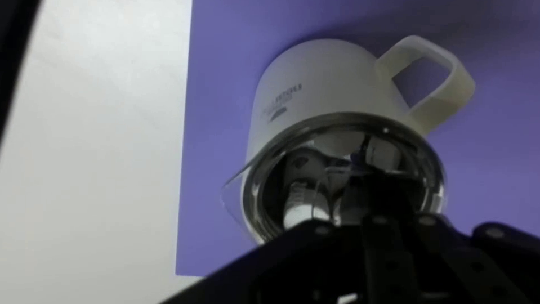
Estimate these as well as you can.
Looking at this photo, is the point at [510, 303] farther from the camera than the lid located at [304, 177]?
Options: No | Yes
Answer:
No
How far back from the lens is the point at [534, 4]?
Options: 226.2 centimeters | 105.1 centimeters | 48.8 centimeters | 22.7 centimeters
Answer:
22.7 centimeters
i need the depth for the point at [145, 281]
Options: 17.9 centimeters | 32.4 centimeters | 58.6 centimeters
Answer:
32.4 centimeters
